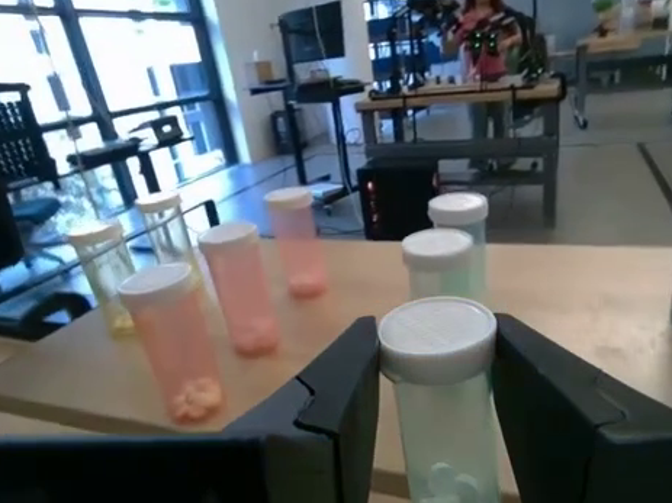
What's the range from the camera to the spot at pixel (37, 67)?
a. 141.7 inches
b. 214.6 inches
a. 141.7 inches

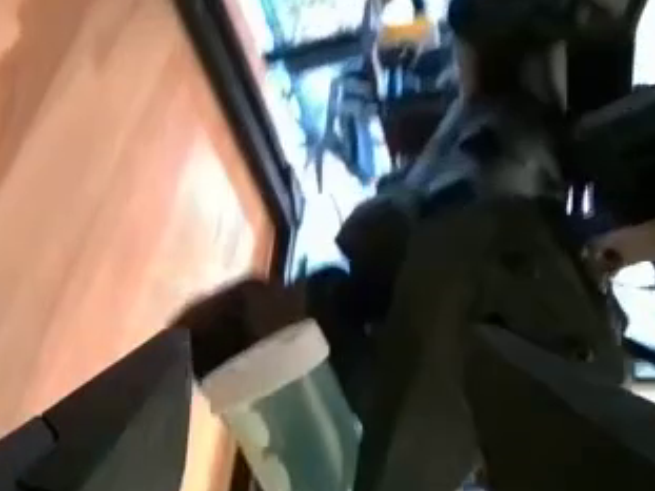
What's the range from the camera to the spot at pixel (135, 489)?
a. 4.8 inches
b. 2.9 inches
b. 2.9 inches

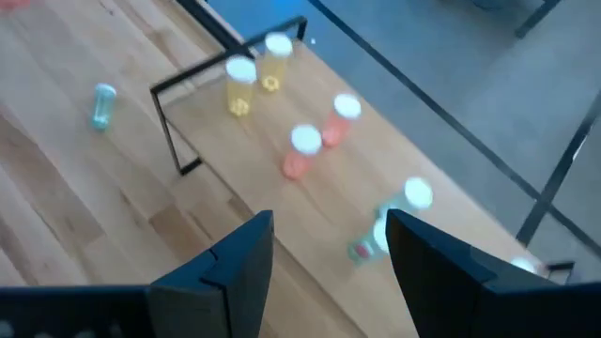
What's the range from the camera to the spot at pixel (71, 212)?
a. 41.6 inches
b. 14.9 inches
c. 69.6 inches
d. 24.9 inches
b. 14.9 inches

